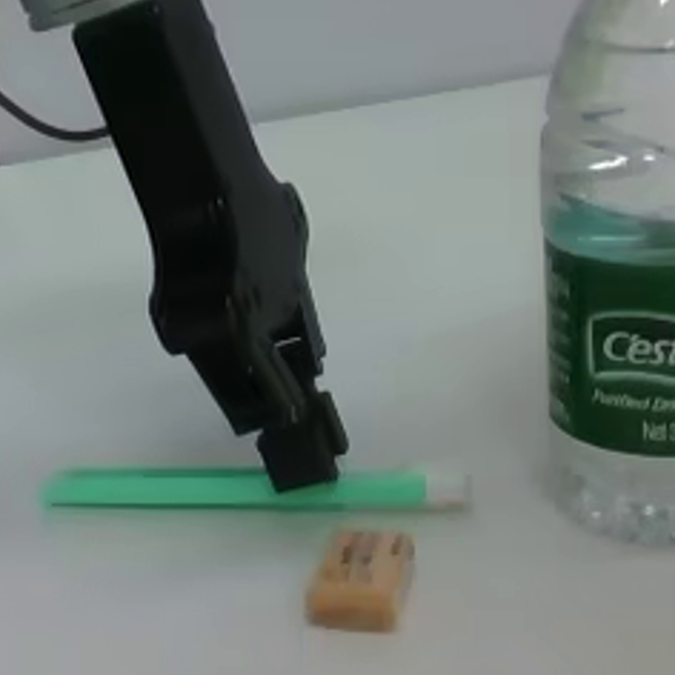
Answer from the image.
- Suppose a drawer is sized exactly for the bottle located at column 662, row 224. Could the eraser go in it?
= yes
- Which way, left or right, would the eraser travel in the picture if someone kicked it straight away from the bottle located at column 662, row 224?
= left
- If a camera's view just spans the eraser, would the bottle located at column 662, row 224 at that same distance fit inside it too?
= no
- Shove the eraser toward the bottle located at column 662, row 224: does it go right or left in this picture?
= right
